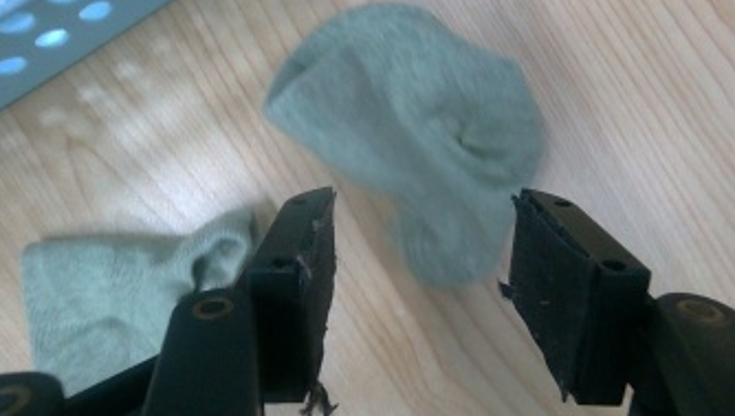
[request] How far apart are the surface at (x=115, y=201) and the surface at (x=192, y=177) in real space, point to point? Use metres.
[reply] about 0.028 metres
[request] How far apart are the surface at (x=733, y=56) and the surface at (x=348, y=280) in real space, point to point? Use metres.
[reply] about 0.163 metres
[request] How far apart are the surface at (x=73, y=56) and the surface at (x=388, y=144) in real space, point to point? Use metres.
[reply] about 0.106 metres
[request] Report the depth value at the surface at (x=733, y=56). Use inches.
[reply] about 6.7 inches
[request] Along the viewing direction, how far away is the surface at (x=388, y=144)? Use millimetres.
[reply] about 163 millimetres
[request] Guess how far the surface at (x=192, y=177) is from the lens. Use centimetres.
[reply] about 16.6 centimetres
